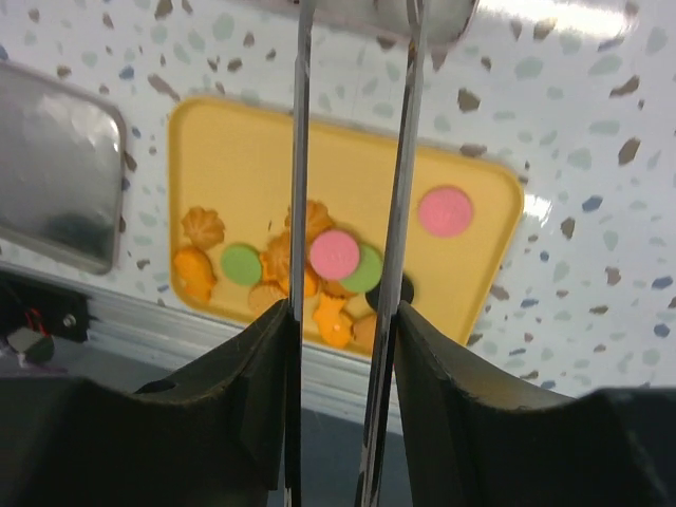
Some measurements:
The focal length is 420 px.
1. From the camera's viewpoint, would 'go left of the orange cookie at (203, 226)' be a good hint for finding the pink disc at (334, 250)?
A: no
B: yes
A
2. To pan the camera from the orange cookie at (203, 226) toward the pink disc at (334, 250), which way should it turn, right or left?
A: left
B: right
B
